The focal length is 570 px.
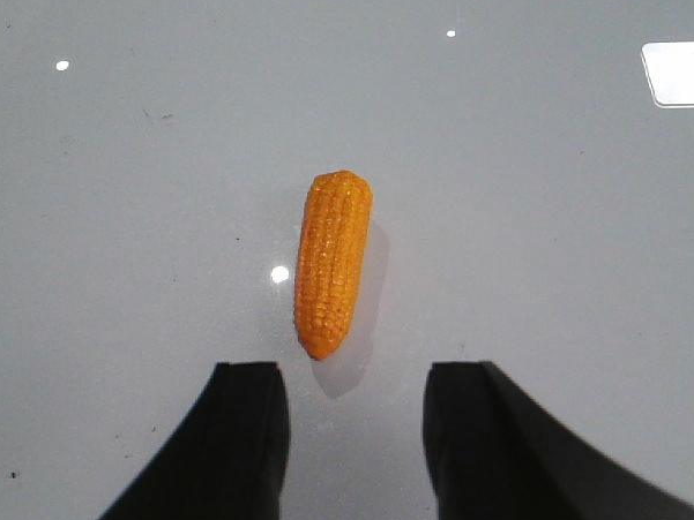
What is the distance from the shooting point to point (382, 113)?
0.485 meters

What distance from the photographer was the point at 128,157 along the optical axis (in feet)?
1.602

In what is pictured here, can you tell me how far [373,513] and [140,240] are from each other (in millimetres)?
262

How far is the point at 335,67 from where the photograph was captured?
0.523m

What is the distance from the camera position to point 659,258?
0.385 metres

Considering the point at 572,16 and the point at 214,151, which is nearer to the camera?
the point at 214,151

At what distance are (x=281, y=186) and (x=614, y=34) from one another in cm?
32.6

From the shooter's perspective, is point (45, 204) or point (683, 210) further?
point (45, 204)

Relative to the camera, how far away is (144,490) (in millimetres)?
80

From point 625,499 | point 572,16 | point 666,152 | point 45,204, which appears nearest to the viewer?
point 625,499

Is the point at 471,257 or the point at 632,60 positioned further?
the point at 632,60

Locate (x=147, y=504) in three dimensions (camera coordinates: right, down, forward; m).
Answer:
(-0.027, 0.033, 0.077)

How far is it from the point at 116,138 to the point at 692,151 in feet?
1.535

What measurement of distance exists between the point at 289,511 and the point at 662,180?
13.49 inches

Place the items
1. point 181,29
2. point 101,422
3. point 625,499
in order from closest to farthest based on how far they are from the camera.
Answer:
point 625,499, point 101,422, point 181,29

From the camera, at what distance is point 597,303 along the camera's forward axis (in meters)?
0.373

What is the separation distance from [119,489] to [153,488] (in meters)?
0.301

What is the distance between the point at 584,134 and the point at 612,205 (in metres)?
0.071

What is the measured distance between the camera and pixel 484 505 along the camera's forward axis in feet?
0.262

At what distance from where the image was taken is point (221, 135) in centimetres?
49.2

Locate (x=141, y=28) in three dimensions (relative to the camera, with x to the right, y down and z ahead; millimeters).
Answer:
(-212, -239, 586)

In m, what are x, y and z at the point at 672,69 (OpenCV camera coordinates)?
(0.270, -0.158, 0.476)

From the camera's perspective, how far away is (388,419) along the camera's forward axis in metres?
0.348
